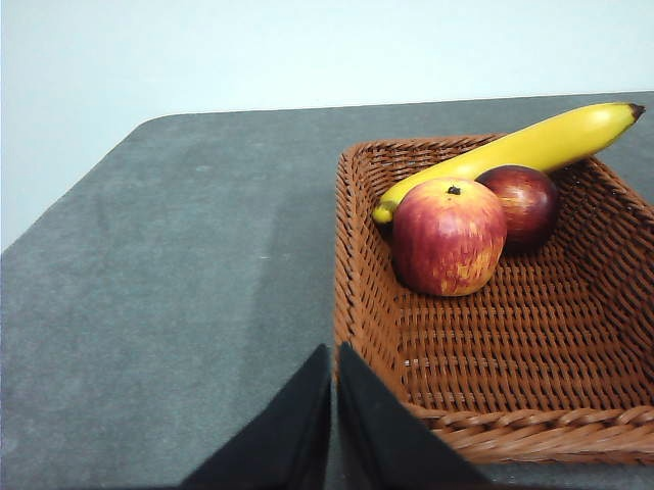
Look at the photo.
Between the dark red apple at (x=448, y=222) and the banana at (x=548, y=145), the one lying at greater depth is the banana.
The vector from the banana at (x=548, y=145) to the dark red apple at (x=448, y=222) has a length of 12.9 cm.
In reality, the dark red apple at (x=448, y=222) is 6.7 cm wide.
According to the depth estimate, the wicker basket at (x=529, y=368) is 25.6 cm from the camera.
